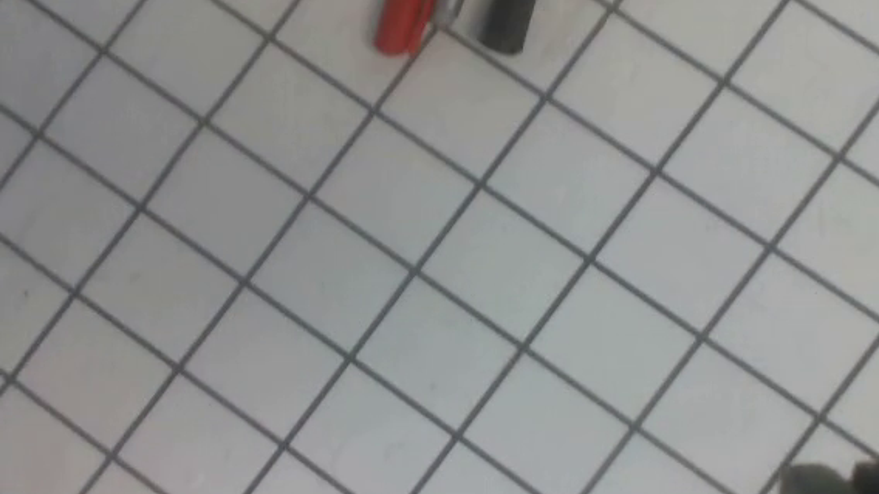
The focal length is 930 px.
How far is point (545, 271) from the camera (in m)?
0.34
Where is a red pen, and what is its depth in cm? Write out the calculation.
Location: (406, 11)
Edge pixels: (384, 5), (430, 19)
Size in the image = √((430 - 384)² + (19 - 5)²) = 48 px
Real size ≈ 1.8 cm
Depth = focal length × real size / size in the image = 930 × 1.8 / 48 = 34.9 cm
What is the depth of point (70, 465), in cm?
35.2
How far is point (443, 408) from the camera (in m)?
0.34
